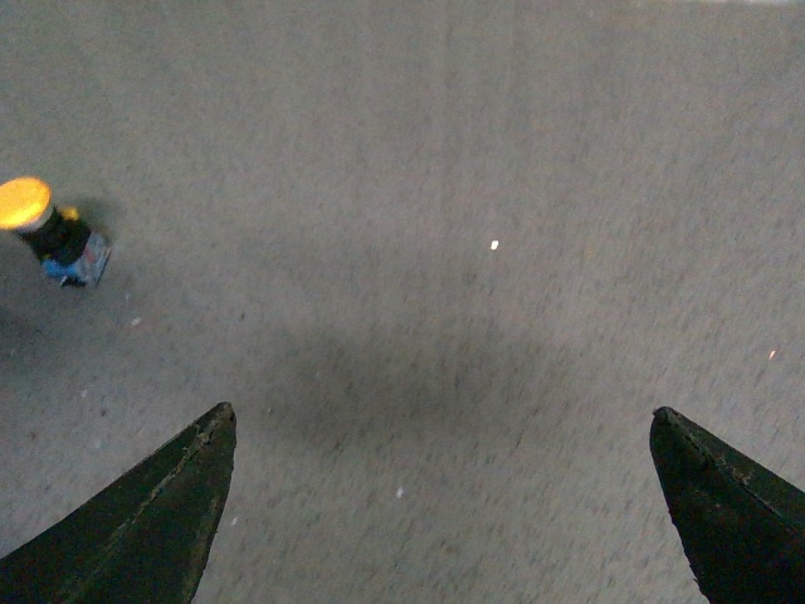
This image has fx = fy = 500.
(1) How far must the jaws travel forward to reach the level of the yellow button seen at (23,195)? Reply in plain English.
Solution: Looking down the gripper's axis, the fingertips are behind the yellow button seen at (23,195) by 20.4 cm.
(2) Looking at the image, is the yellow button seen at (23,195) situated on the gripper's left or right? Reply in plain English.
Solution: The yellow button seen at (23,195) is positioned to the gripper's left.
